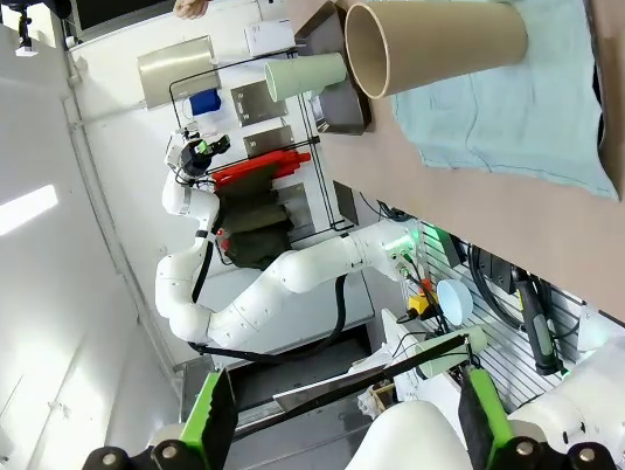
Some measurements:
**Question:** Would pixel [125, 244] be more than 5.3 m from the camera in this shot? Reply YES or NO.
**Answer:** NO.

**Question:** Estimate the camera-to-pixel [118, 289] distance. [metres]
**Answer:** About 3.68 m.

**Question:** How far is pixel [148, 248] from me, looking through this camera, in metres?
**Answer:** About 4.05 m.

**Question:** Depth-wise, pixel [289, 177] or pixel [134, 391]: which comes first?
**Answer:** Pixel [134, 391].

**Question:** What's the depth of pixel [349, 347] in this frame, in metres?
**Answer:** About 5.56 m.

